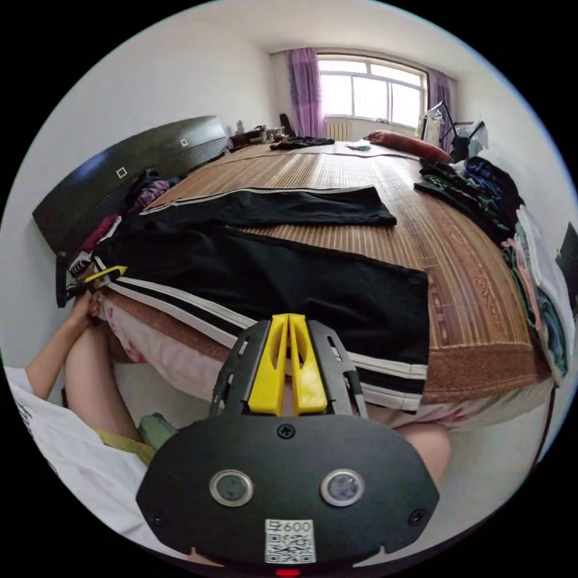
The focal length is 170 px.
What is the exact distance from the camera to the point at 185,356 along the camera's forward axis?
0.763 ft

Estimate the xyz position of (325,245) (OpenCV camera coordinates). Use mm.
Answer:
(75, -95, 308)

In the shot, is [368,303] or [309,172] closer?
[368,303]

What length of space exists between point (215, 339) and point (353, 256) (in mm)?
248

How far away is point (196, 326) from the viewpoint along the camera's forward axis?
22.9cm

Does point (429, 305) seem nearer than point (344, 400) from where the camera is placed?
No

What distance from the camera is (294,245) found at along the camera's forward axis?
0.298 metres

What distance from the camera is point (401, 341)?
0.177m

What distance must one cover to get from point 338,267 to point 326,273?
0.024 meters

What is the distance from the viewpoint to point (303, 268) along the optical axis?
0.266 meters

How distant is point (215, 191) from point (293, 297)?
2.157 feet

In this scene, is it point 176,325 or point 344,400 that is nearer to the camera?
point 344,400

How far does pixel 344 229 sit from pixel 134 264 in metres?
0.555

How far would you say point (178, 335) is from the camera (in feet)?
0.781

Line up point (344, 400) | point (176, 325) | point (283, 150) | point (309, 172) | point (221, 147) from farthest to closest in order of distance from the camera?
1. point (221, 147)
2. point (283, 150)
3. point (309, 172)
4. point (176, 325)
5. point (344, 400)

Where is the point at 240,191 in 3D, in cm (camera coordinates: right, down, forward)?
(-14.4, -33.4, 47.8)

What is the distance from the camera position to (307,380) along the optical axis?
0.224ft

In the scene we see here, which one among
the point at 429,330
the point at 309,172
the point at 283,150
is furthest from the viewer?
the point at 283,150

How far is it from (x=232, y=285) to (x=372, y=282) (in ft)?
0.711

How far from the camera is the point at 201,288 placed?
0.894 ft

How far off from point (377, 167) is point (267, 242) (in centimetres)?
75.3

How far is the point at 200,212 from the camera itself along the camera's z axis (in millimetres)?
467

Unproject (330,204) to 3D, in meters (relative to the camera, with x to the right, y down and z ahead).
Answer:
(0.110, -0.225, 0.378)
